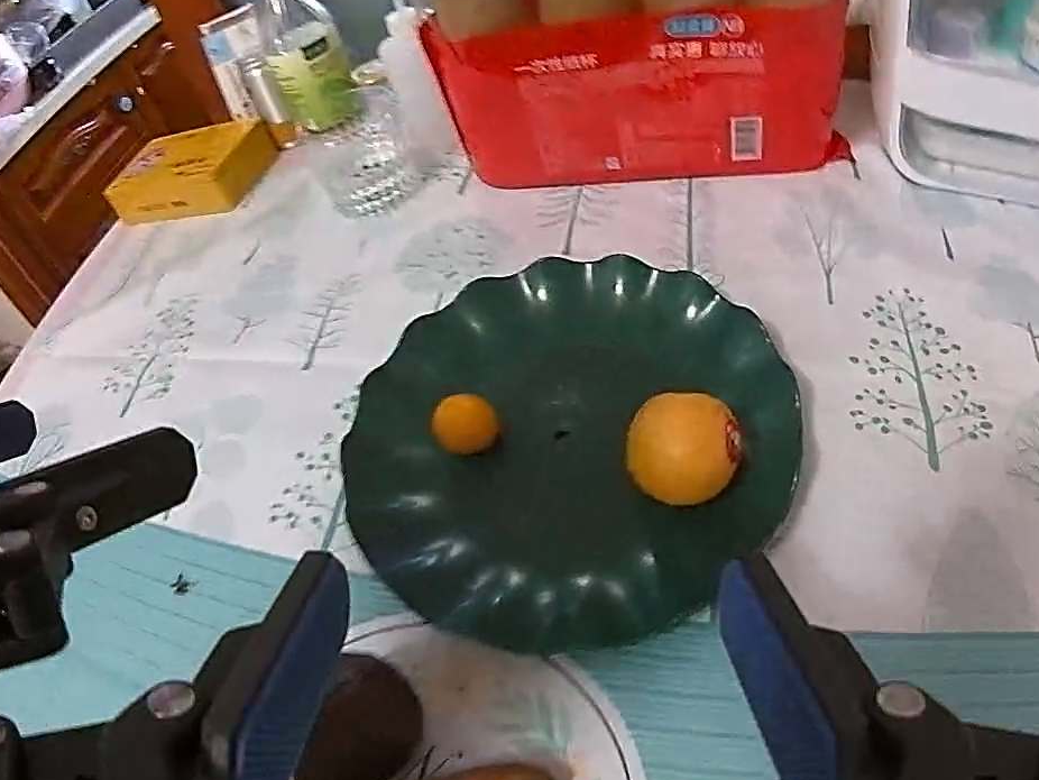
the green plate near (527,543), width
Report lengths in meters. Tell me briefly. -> The green plate near (527,543) is approximately 0.238 meters in width.
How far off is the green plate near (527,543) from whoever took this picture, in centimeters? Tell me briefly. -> The green plate near (527,543) appears at a camera distance of 33.2 centimeters.
